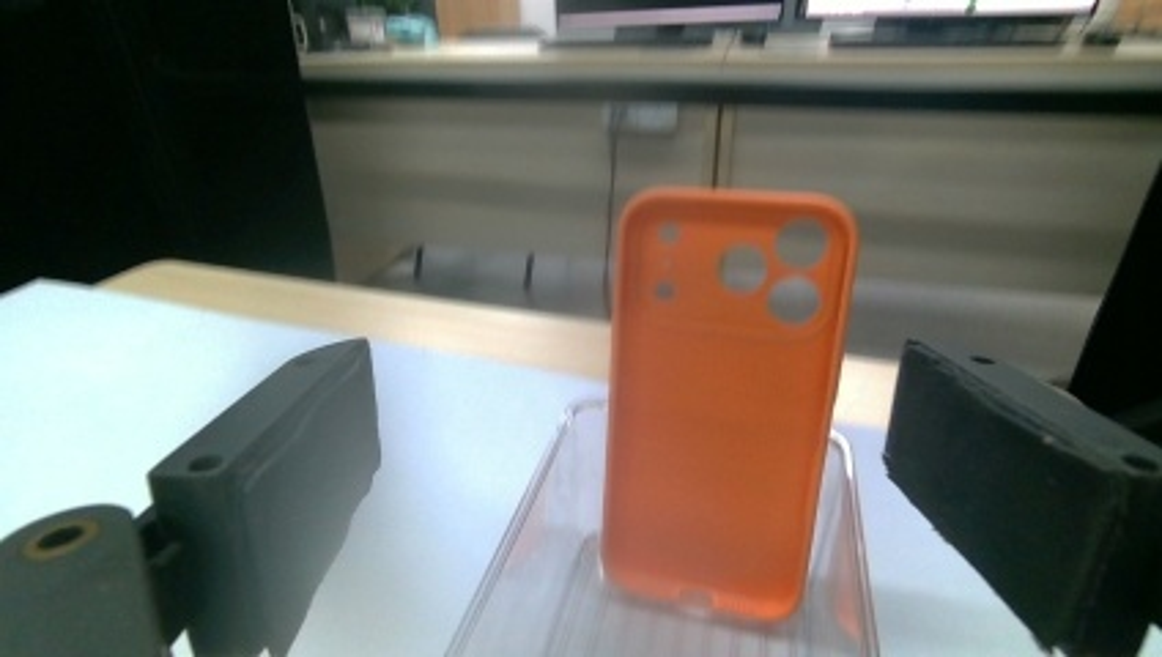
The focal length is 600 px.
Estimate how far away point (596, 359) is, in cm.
41.9
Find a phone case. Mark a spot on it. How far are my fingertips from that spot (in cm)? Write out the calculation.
Where the fingertips would meet: pixel (626, 373), depth ≈ 11.2 cm
Phone case: pixel (735, 258), depth ≈ 19.9 cm
Forward = object depth - fingertip depth = 19.9 - 11.2 = 8.7 cm
Right of the fingertips ≈ 4.4 cm
Down from the fingertips ≈ -3.2 cm
Total distance = √(forward² + right² + down²) = √(8.7² + 4.4² + (-3.2)²) = 10.3 cm
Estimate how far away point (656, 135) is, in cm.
133.3
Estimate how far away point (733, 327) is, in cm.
20.4
